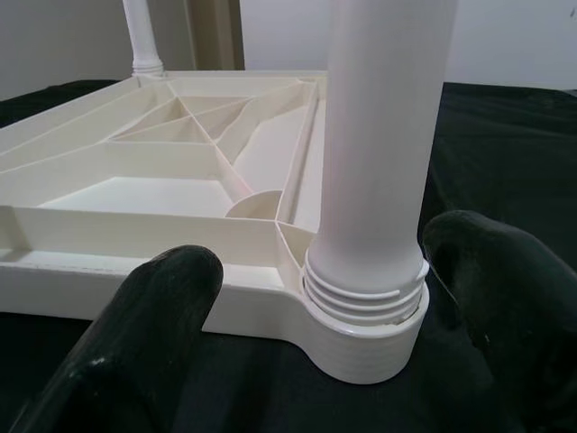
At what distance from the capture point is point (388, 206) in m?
0.111

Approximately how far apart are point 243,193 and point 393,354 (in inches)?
5.71

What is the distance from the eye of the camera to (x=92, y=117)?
33.7 centimetres

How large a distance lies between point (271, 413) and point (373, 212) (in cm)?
8.3

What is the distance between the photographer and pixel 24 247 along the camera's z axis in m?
0.191

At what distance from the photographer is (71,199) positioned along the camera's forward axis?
25.0 cm

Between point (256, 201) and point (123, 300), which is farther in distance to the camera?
point (256, 201)

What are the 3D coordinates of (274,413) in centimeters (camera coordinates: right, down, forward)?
(-0.5, 7.3, 13.3)

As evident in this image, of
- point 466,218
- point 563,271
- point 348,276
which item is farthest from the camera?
point 348,276

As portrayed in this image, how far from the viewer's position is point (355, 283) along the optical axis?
123 millimetres

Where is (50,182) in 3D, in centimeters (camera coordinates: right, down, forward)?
(-16.2, -2.0, 24.7)

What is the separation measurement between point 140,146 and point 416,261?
0.228 metres

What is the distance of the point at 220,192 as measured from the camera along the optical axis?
0.851 feet

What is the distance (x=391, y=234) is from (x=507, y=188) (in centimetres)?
21.7

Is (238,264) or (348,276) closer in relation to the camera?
(348,276)

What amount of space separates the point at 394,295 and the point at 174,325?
0.247 ft

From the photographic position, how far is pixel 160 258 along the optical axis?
81mm

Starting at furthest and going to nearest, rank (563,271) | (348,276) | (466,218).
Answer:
(348,276)
(466,218)
(563,271)

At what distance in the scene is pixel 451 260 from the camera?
87 millimetres

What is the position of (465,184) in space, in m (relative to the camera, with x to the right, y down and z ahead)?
(0.140, -0.022, 0.289)

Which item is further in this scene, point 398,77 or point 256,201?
point 256,201

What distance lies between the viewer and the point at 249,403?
13.5cm

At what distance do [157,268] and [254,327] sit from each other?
88mm
